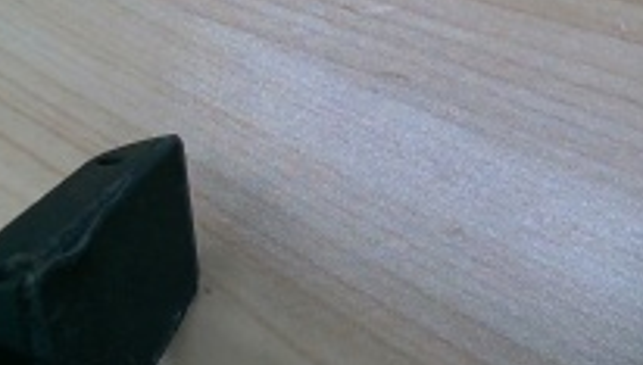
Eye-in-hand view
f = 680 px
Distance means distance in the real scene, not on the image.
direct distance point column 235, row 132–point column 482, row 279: 47 mm.
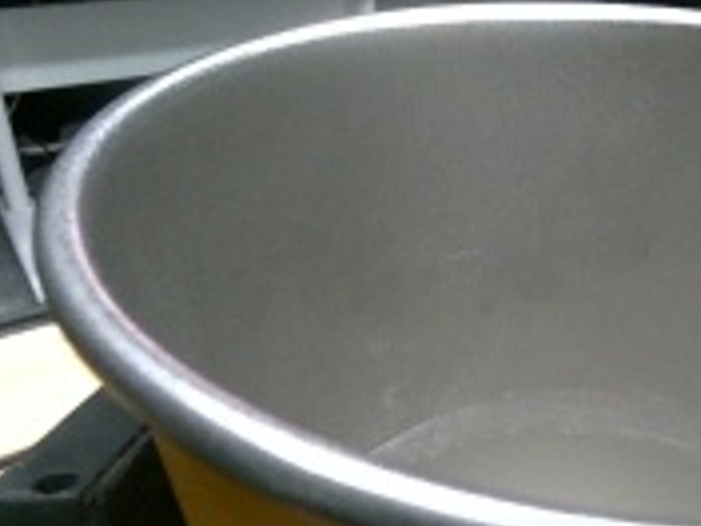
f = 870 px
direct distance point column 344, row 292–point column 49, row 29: 1718 mm.
